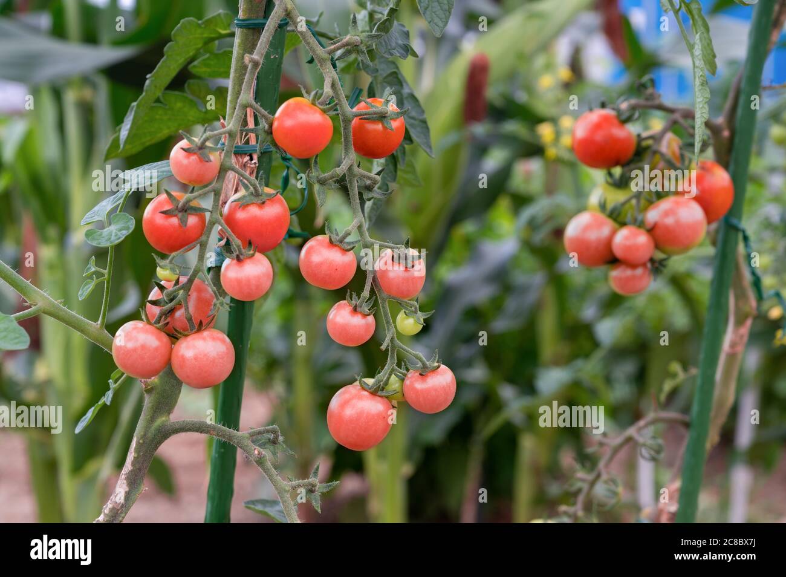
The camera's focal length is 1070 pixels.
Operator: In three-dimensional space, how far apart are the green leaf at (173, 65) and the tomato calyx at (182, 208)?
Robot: About 5.3 inches apart.
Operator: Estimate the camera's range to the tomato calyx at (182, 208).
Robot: 18.6 inches.
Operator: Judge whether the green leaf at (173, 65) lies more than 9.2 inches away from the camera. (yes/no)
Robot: yes
